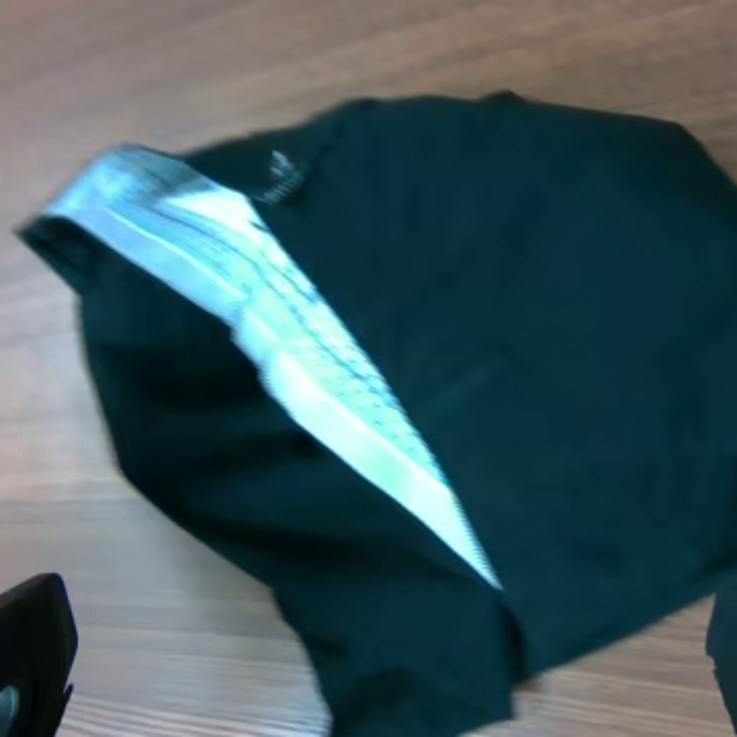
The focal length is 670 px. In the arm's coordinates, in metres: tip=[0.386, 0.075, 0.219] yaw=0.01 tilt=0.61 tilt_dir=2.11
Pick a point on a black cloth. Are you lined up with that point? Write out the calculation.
Black cloth: pixel (668, 410)
Where the gripper would land if it went straight down: (563, 487)
Gap right in the image ~ 0.043 m
Gap up in the image ~ 0.034 m
Image right, in the arm's axes = (cos(yaw), sin(yaw)) = (cos(0.01), sin(0.01)) = (1.000, 0.010)
Image up, in the arm's axes = (-sin(yaw), cos(yaw)) = (-0.010, 1.000)
Move = gap right * image right + gap up * image up = 0.043 * (1.000, 0.010) + 0.034 * (-0.010, 1.000) = (0.043, 0.034) m
Goal = tip + move = (0.386, 0.075) + (0.043, 0.034) = (0.429, 0.109) m
Distance to move = sqrt(0.043**2 + 0.034**2) = 0.055 m
Lined up (within 0.02 m)? 0.055 >= 0.02, so no
